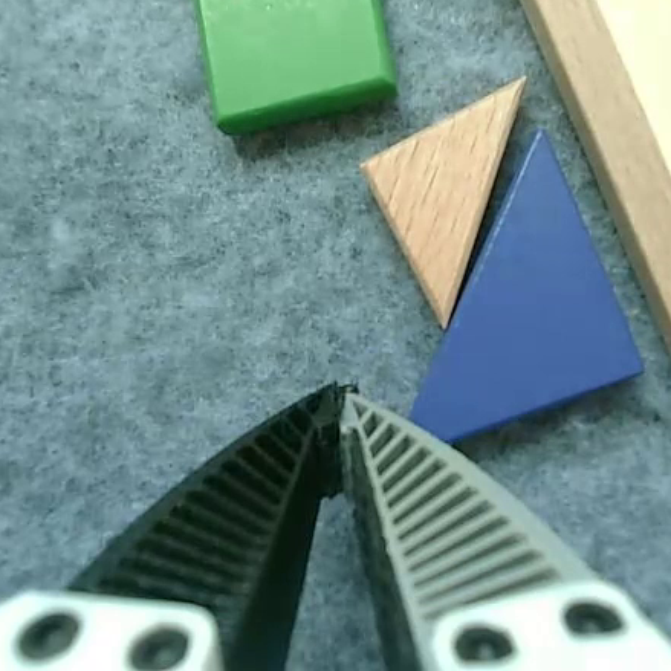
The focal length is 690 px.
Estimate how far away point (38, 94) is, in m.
0.14
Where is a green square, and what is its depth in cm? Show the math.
Pixel: (291, 28)
Edges: (202, 43), (383, 10)
Span in pixels = √((383 - 202)² + (43 - 10)²) = 184 px
True span ≈ 3.4 cm
Distance from the camera = focal length · true span / span in pixels = 690 · 3.4 / 184 = 12.8 cm
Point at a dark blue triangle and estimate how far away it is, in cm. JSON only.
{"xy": [532, 314], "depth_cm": 12.0}
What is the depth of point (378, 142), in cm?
13.5
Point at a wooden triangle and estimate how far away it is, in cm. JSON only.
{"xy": [445, 205], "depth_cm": 12.4}
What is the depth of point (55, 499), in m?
0.14
